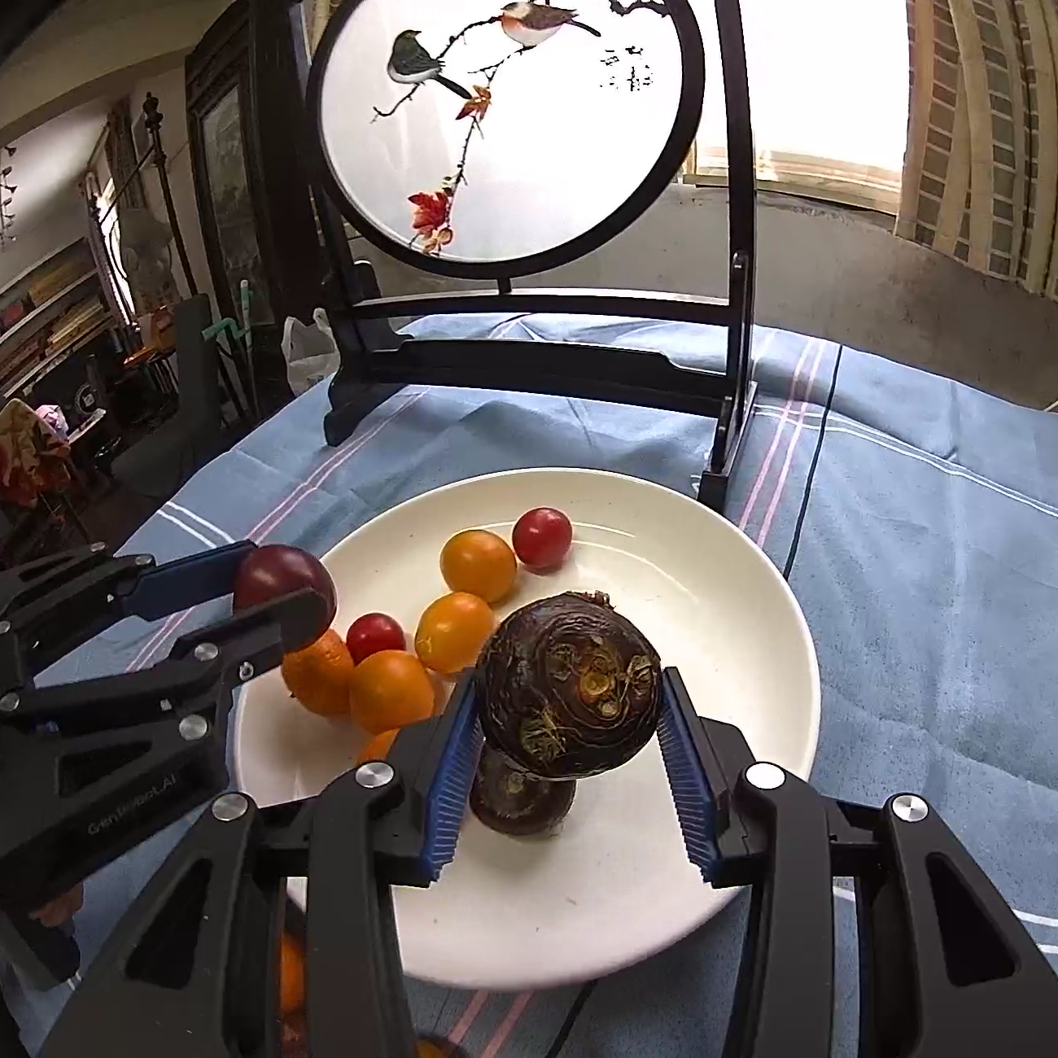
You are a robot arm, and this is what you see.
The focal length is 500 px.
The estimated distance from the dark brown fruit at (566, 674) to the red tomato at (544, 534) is 15.4 cm.
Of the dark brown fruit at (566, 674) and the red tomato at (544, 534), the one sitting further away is the red tomato.
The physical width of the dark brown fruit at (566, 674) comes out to 4.1 cm.
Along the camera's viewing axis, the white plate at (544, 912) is 14.4 cm out.
